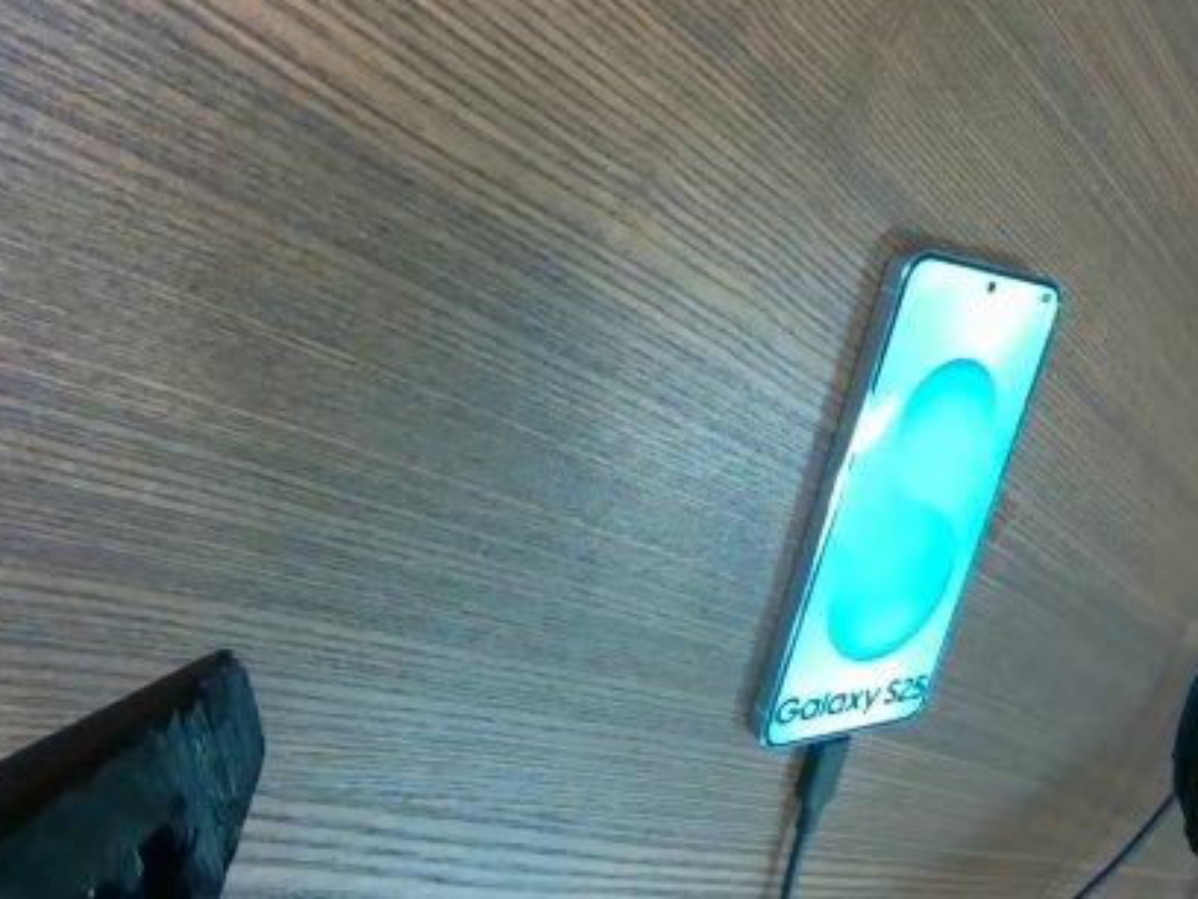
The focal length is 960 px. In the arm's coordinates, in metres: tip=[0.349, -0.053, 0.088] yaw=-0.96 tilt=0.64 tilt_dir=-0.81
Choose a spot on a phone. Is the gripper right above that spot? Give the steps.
Phone: at (961, 321)
Where the gripper would land: (386, 388)
Gap right in the image ≈ 0.149 m
Gap up in the image ≈ -0.012 m (measured in the arm's xy plane; from this camera angle, the point appears above the landing spot)
Image right, in the arm's axes = (cos(yaw), sin(yaw)) = (cos(-0.96), sin(-0.96)) = (0.574, -0.819)
Image up, in the arm's axes = (-sin(yaw), cos(yaw)) = (0.819, 0.574)
Move = gap right * image right + gap up * image up = 0.149 * (0.574, -0.819) + (-0.012) * (0.819, 0.574) = (0.076, -0.129) m
Goal = tip + move = (0.349, -0.053) + (0.076, -0.129) = (0.425, -0.182) m
Distance to move = sqrt(0.076^2 + (-0.129)^2) = 0.150 m
Lined up (within 0.02 m)? 0.150 >= 0.02, so no
